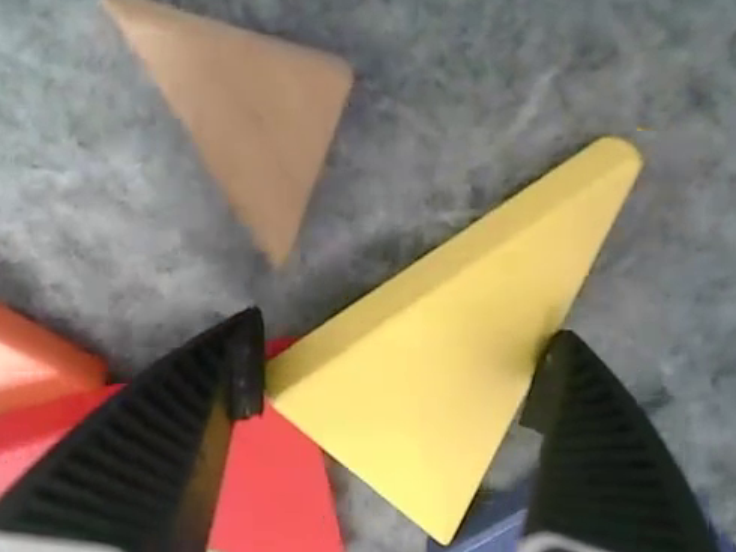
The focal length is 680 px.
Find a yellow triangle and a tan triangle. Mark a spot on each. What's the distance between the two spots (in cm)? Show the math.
Yellow triangle: pixel (467, 316), depth: about 10.7 cm
Tan triangle: pixel (241, 107), depth: about 9.6 cm
Gap across the image: about 4.7 cm
Depth gap = 10.7 - 9.6 = 1.1 cm
Distance = sqrt(gap across the image^2 + depth gap^2) = sqrt(4.7^2 + 1.1^2) = 4.8 cm
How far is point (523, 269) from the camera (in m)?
0.104
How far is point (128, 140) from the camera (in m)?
0.109
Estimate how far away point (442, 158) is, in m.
0.109
